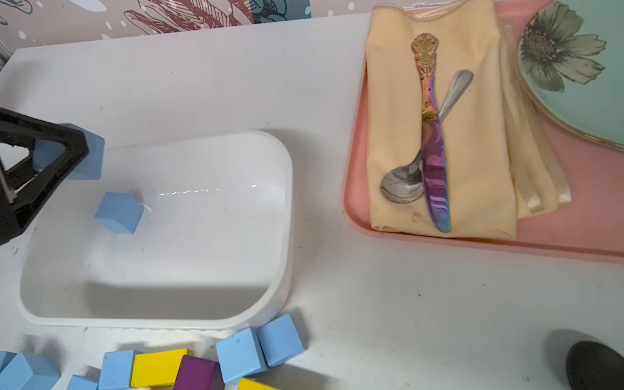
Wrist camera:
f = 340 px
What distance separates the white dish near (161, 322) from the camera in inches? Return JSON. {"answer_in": 8.6}
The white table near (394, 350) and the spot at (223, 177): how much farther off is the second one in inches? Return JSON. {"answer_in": 3.5}
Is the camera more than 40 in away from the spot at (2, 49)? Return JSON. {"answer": false}
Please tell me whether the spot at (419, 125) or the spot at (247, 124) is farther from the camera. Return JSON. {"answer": "spot at (247, 124)"}
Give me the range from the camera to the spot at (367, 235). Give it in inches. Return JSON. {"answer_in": 11.9}
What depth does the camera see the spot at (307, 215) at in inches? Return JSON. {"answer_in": 12.7}
